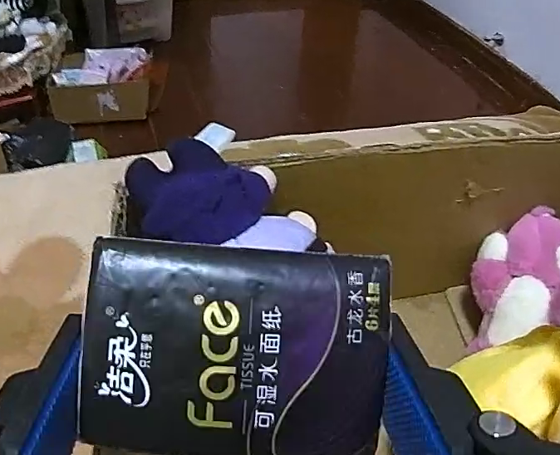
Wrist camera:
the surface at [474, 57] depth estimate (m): 1.53
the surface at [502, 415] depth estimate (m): 0.08
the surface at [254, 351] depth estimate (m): 0.10
